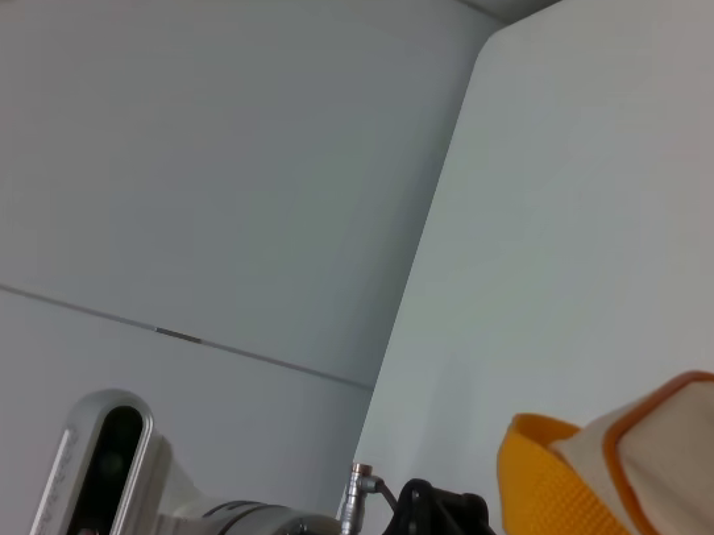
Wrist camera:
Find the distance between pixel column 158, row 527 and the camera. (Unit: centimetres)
Its depth is about 34.2 centimeters.
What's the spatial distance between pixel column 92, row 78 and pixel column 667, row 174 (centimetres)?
Somewhere around 49.9 centimeters.
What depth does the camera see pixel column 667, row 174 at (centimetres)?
46.9 centimeters from the camera.
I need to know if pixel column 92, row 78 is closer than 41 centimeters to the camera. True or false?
False
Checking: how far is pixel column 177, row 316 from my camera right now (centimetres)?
It's about 76.4 centimeters away.
